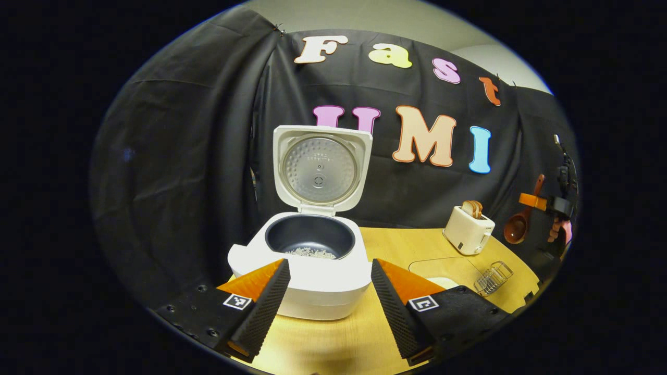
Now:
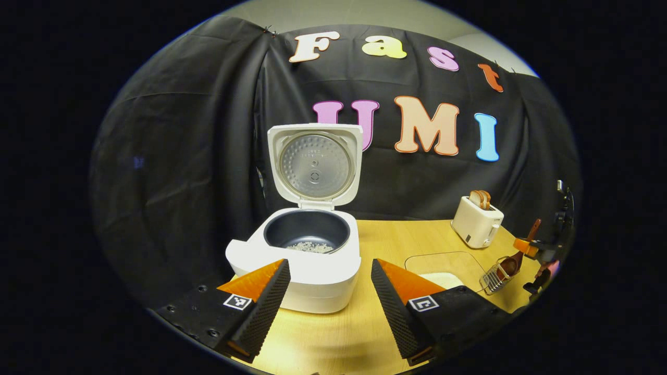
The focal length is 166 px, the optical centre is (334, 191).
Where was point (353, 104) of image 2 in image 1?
[354, 110]
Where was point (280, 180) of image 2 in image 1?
[281, 182]
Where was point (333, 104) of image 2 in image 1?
[334, 109]
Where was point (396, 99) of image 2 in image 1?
[397, 108]
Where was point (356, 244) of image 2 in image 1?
[362, 251]
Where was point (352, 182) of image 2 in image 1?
[356, 188]
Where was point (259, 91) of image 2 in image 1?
[261, 89]
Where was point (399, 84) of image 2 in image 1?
[401, 94]
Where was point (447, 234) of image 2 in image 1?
[440, 242]
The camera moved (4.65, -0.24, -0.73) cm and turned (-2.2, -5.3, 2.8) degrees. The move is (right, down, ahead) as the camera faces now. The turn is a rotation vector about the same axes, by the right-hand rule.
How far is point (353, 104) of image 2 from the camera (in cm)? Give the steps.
In image 1: (354, 110)
Lens distortion: too large to triangulate
Estimated depth ≈ 63.7 cm
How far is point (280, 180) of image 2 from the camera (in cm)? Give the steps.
In image 1: (281, 182)
Lens distortion: small
Corrected for the turn = (281, 182) rotated by (2.2, 5.3, -2.8) degrees = (297, 178)
Parallax in x = 297 − 280 = 17 px
Pixels from centre = 297 − 334 = -37 px
Depth = (focal length × move right − pixels from centre × move ahead) / parallax = (166 × 4.65 − (-37) × (-0.73)) / 17 = (771.9 − 27.01) / 17 = 744.89 / 17 = 43.8 cm
